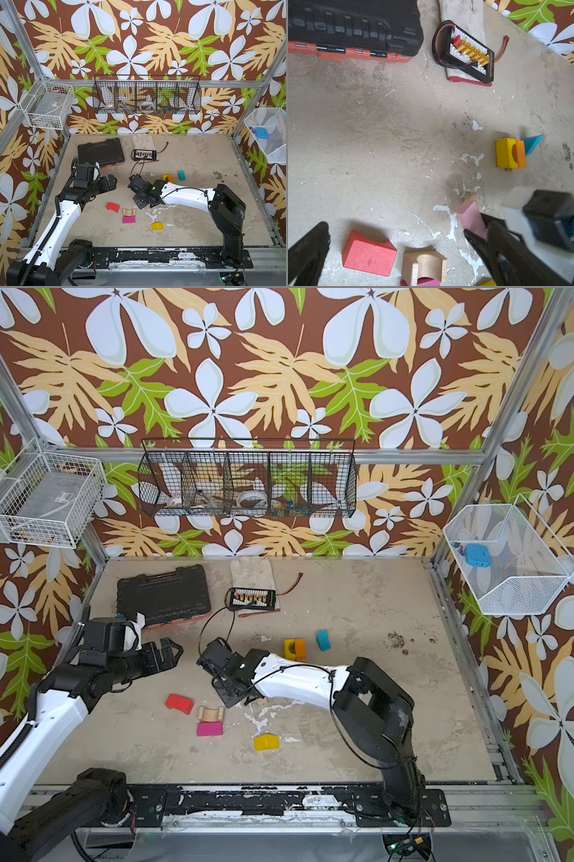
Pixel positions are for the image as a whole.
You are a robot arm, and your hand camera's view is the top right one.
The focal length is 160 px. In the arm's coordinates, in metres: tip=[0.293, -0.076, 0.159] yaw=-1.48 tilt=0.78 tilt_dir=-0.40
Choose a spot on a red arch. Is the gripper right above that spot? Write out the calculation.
Red arch: pixel (368, 255)
Spot straight below the gripper: (361, 201)
Error right in the image ≈ 0.008 m
Error up in the image ≈ -0.057 m
Image right, in the arm's axes = (cos(yaw), sin(yaw)) = (cos(-1.48), sin(-1.48)) = (0.091, -0.996)
Image up, in the arm's axes = (-sin(yaw), cos(yaw)) = (0.996, 0.091)
Move = error right * image right + error up * image up = 0.008 * (0.091, -0.996) + (-0.057) * (0.996, 0.091) = (-0.056, -0.013) m
Target = tip + move = (0.293, -0.076) + (-0.056, -0.013) = (0.237, -0.089) m
Length of the move = sqrt((-0.056)^2 + (-0.013)^2) = 0.057 m
Lined up (within 0.02 m)? 0.057 >= 0.02, so no
